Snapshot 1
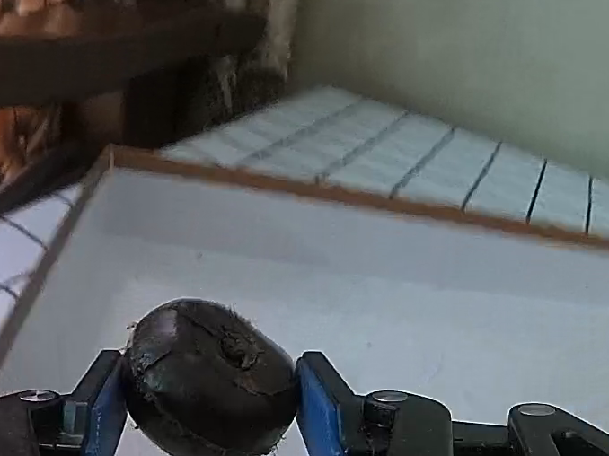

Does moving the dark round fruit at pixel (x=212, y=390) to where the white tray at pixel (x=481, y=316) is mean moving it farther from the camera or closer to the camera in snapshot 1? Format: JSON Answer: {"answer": "farther"}
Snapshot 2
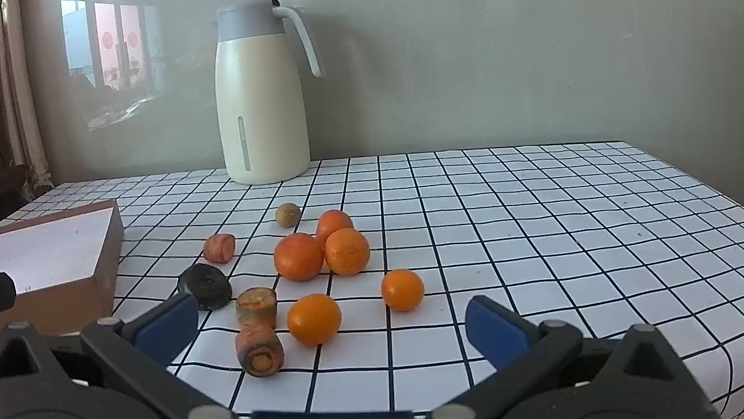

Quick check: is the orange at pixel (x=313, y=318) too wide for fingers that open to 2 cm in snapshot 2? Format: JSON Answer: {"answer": true}
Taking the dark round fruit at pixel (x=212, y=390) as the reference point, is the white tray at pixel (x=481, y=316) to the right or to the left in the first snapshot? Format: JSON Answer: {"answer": "right"}
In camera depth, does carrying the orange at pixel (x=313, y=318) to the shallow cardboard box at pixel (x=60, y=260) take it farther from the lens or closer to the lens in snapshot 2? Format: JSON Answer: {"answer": "farther"}
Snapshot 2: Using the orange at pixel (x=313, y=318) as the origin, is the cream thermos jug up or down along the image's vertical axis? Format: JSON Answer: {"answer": "up"}
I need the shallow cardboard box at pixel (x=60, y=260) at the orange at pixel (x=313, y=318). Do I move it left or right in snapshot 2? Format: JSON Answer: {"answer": "right"}
